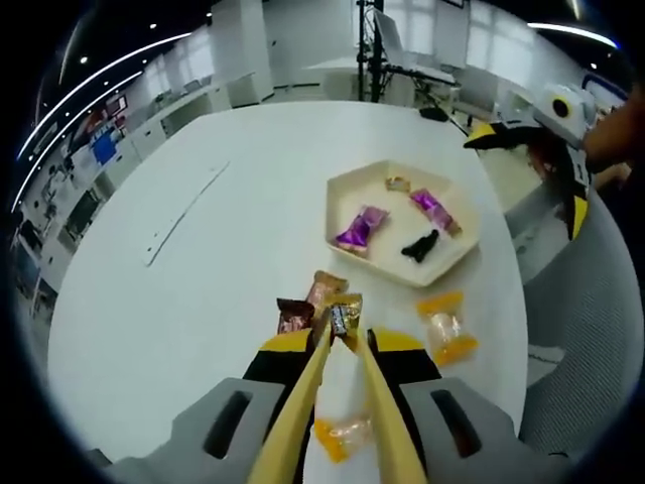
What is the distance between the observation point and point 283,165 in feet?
1.285

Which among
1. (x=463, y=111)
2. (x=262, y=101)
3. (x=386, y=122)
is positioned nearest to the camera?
(x=386, y=122)

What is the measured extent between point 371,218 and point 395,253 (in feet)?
0.175

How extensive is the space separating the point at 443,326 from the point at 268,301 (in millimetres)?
190

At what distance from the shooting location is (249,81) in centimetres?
278.9

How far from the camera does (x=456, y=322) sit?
0.182 m

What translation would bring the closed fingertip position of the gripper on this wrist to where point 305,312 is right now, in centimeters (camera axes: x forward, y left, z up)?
(6.2, 2.7, -1.6)

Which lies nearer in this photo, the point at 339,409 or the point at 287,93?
the point at 339,409

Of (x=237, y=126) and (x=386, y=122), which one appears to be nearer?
(x=386, y=122)

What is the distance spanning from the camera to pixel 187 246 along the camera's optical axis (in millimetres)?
280

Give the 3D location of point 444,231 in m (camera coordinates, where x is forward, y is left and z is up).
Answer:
(0.253, -0.138, 0.010)

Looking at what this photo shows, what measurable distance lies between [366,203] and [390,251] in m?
0.089

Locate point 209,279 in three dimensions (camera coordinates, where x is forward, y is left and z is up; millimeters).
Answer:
(244, 172, -54)

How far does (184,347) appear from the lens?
184 mm

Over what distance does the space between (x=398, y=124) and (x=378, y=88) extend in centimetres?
40.8

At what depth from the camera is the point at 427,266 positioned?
23.7cm

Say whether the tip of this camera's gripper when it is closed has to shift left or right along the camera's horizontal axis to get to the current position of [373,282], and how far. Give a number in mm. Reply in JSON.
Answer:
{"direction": "right", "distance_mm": 42}

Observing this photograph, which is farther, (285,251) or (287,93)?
(287,93)

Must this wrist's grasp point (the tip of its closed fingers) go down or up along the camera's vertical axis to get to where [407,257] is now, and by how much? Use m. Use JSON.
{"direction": "up", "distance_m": 0.029}

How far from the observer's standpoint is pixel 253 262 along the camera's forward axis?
0.846 ft

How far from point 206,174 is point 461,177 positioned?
0.544m

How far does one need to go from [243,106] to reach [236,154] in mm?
3971

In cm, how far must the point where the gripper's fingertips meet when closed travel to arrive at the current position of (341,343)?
8.8

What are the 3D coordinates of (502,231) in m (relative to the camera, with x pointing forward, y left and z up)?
(0.270, -0.264, 0.013)

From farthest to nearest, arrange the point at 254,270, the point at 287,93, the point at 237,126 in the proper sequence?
the point at 287,93
the point at 237,126
the point at 254,270

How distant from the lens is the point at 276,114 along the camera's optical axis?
0.610 meters

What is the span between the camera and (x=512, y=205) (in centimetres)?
136.5
